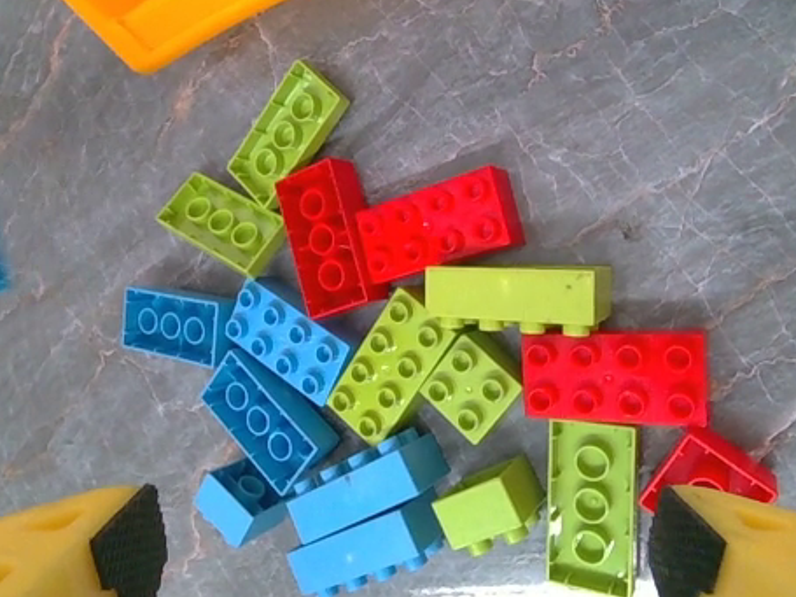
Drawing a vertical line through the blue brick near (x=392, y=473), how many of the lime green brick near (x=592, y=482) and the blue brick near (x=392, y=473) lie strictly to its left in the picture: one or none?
none
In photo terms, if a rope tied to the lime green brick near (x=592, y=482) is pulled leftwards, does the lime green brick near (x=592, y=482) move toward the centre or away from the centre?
toward the centre
